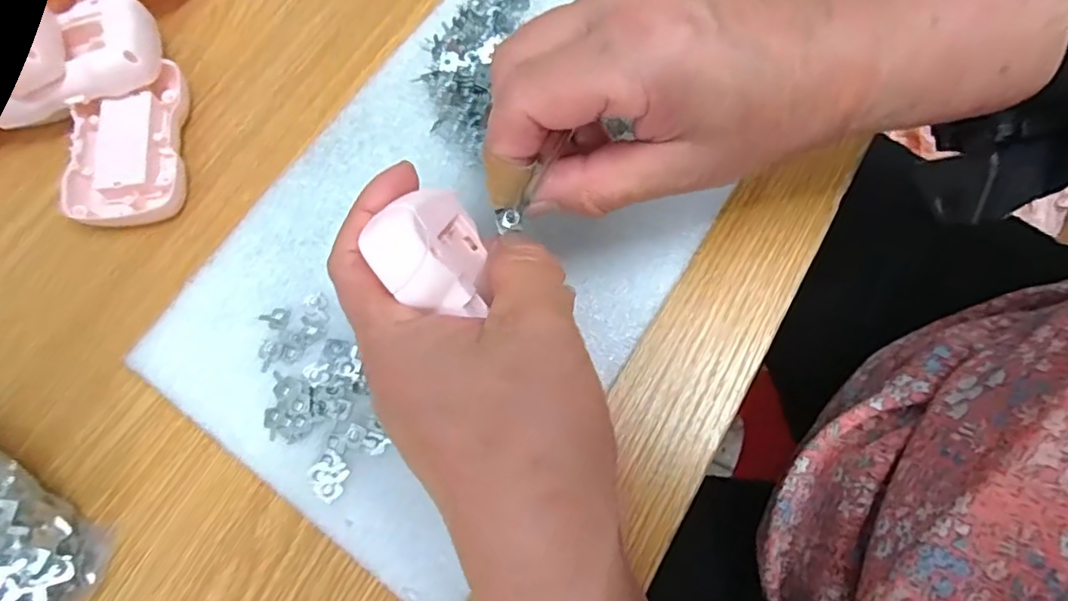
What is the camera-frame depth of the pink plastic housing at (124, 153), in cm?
30.2
